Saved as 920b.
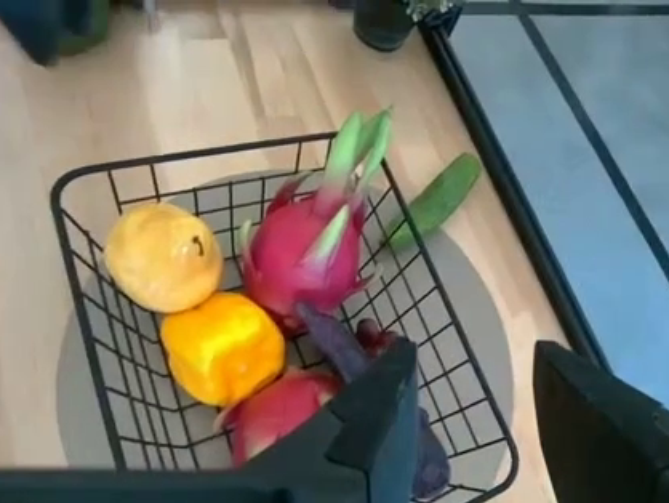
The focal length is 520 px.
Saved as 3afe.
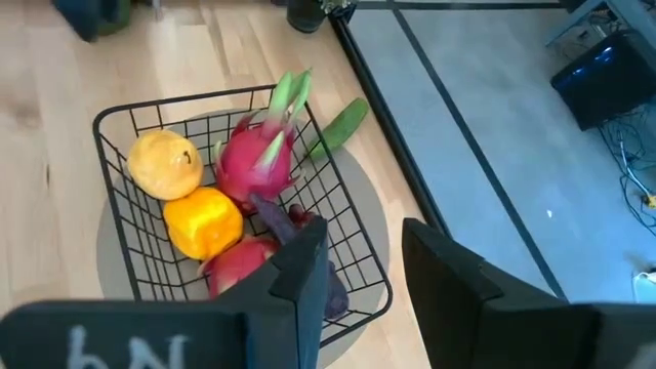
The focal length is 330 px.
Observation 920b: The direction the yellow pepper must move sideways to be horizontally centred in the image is right.
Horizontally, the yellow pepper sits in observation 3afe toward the left.
